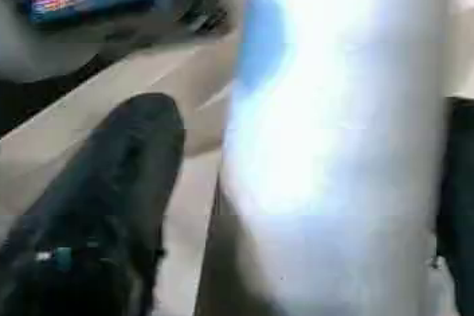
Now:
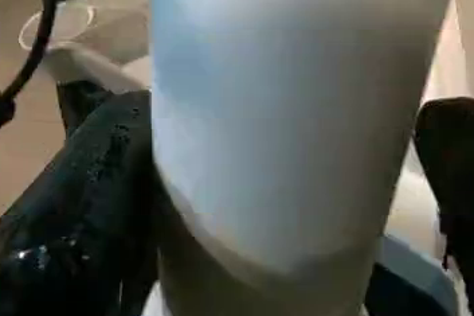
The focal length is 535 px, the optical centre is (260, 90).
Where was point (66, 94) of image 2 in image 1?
out of view
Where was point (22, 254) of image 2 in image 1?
on the gripper
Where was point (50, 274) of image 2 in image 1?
on the gripper
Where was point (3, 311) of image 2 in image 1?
on the gripper
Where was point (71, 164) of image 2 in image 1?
on the gripper
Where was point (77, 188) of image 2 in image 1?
on the gripper
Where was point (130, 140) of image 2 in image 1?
on the gripper
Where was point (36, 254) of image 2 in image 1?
on the gripper
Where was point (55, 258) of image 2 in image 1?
on the gripper
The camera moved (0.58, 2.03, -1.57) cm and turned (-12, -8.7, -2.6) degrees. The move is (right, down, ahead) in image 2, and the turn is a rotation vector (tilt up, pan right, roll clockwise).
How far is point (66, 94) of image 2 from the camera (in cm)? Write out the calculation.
Same point in image 1: out of view, so can't triangulate
Depth by eye ≈ 36.1 cm
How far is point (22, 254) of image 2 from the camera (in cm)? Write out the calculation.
Same point in image 1: it moves with the camera, so can't triangulate
Depth by eye ≈ 5.9 cm
